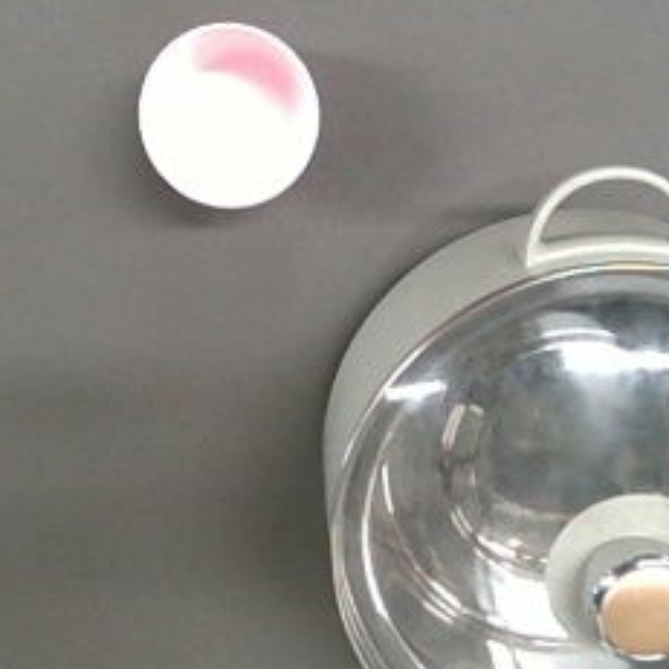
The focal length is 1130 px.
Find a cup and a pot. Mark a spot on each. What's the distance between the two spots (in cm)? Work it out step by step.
Cup: pixel (227, 117), depth ≈ 50.8 cm
Pot: pixel (415, 380), depth ≈ 45.5 cm
Gap in the image plane ≈ 14.2 cm
Depth gap = 50.8 - 45.5 = 5.3 cm
Straight-line distance = √(gap in the image plane² + depth gap²) = √(14.2² + 5.3²) = 15.2 cm
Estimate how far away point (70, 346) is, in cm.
57.7
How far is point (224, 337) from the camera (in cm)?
57.7
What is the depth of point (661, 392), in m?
0.548
